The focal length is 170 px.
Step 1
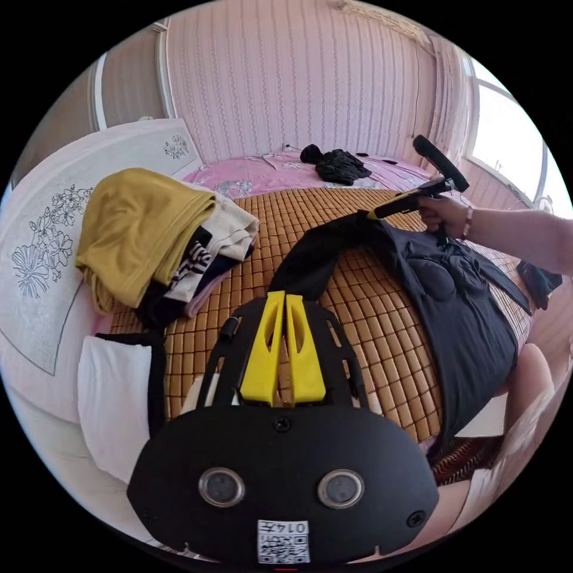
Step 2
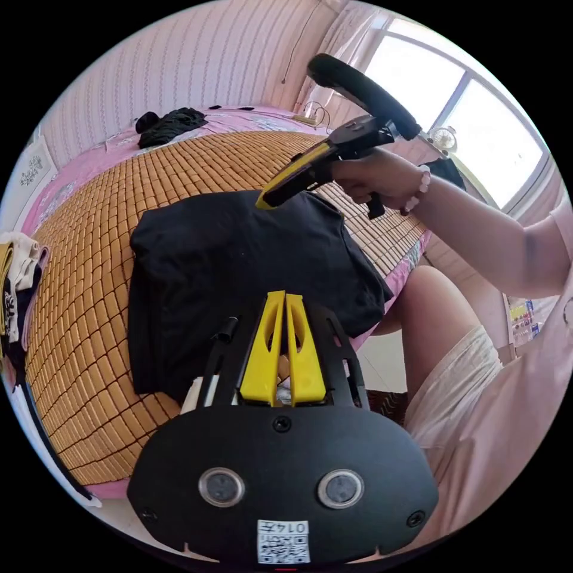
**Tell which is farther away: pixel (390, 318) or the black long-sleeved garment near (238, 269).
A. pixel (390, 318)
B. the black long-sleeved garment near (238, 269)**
A. pixel (390, 318)

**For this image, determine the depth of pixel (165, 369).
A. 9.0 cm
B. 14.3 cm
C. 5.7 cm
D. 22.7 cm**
B. 14.3 cm

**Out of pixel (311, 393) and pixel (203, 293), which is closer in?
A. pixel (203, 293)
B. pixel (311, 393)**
B. pixel (311, 393)

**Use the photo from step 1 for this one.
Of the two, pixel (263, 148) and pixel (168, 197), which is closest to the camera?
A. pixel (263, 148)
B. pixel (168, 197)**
B. pixel (168, 197)

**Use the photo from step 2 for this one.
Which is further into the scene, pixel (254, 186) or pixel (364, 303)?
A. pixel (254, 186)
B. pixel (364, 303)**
A. pixel (254, 186)

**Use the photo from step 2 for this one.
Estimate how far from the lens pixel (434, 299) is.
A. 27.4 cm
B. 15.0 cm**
A. 27.4 cm

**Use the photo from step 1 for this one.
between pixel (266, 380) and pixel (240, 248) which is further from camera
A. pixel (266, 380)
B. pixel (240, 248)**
B. pixel (240, 248)

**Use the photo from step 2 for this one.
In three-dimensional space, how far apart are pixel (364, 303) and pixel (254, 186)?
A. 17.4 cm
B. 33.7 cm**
B. 33.7 cm

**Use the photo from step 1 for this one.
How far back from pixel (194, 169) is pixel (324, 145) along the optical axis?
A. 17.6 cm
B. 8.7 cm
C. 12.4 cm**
A. 17.6 cm

